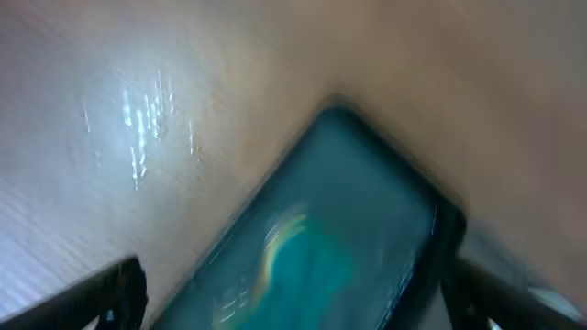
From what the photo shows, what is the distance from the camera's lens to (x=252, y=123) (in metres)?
0.28

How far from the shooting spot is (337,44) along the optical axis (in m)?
0.33

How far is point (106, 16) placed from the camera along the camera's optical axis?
25.9 cm

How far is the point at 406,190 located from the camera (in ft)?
1.03

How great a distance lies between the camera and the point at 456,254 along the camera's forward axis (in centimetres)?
32.1

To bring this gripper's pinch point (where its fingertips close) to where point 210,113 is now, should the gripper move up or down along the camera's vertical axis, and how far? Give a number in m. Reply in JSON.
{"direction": "up", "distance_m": 0.081}

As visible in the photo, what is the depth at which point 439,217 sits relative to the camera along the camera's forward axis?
0.32m

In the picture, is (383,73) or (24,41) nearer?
(24,41)

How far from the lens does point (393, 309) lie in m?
0.29

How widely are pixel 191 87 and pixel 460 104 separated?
1.029 feet

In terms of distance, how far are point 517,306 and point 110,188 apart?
262mm

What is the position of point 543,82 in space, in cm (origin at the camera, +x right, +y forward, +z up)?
(35.2, 41.6, 11.8)

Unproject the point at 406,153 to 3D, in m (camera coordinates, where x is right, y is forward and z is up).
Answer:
(0.124, 0.327, 0.013)

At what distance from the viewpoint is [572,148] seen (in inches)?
16.18

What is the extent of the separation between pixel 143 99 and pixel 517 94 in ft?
1.50

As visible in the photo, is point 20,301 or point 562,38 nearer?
point 20,301

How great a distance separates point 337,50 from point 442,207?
207 millimetres

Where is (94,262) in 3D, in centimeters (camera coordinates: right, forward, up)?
(-15.3, 22.6, -7.4)

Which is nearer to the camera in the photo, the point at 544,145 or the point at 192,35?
the point at 192,35

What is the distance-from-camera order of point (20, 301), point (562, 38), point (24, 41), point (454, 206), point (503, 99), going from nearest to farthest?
1. point (20, 301)
2. point (24, 41)
3. point (454, 206)
4. point (503, 99)
5. point (562, 38)

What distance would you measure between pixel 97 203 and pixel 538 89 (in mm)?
545

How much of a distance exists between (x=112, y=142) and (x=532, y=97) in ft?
1.67

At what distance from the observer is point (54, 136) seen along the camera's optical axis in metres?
0.23

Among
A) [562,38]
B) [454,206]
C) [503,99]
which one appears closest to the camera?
[454,206]

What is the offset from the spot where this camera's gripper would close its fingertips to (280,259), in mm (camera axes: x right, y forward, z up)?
(-12, 170, -50)

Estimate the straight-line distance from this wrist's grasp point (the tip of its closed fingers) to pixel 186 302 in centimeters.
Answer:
18.3

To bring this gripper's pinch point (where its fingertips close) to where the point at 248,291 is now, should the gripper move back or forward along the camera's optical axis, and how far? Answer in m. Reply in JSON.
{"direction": "forward", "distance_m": 0.157}
